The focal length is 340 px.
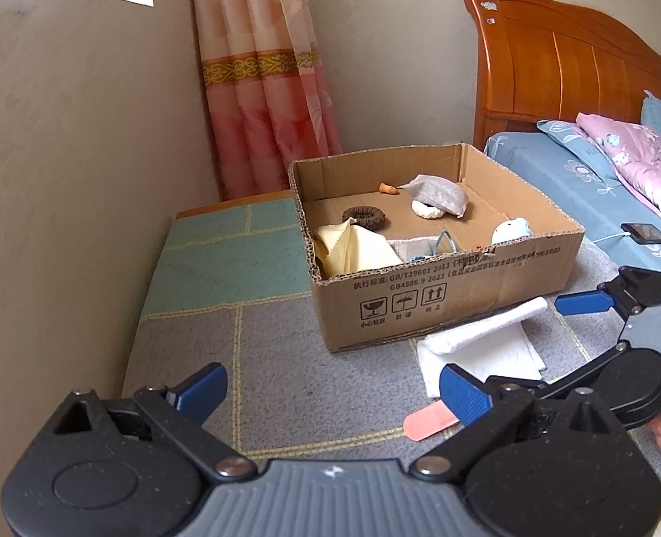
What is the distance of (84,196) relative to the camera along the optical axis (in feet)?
0.832

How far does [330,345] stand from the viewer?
10.24 inches

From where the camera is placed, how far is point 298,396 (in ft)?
0.787

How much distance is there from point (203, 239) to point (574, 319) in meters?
0.437

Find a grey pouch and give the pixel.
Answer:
(438, 192)

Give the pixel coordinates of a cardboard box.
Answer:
(451, 295)

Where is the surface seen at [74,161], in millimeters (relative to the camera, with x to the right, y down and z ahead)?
(-234, -102, 235)

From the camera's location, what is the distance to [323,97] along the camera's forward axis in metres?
0.901

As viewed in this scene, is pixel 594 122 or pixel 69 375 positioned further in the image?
pixel 594 122

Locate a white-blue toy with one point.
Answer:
[513,230]

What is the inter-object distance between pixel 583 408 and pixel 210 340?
28.4cm

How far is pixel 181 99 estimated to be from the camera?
0.560 meters

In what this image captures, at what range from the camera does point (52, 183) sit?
203 millimetres

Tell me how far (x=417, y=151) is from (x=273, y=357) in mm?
329

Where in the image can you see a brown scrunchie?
(363,217)

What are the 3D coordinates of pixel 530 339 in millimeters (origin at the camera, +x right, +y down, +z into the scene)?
(176, 60, 257)

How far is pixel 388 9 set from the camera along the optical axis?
943 mm

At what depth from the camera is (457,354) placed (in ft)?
0.810

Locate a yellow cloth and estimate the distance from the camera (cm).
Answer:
(356, 249), 31.3 cm

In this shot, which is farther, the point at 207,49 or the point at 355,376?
the point at 207,49

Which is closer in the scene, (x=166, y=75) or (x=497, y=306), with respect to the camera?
(x=497, y=306)

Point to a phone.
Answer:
(645,232)

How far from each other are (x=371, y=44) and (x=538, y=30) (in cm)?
68.4
